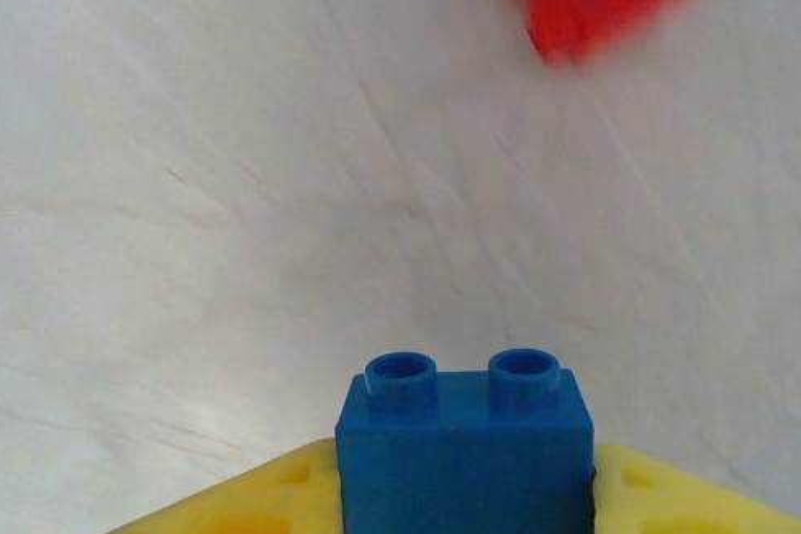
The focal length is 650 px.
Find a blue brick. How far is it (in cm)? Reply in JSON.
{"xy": [469, 466], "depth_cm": 7.4}
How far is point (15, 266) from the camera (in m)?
0.14
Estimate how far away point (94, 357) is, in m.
0.14
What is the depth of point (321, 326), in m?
0.14
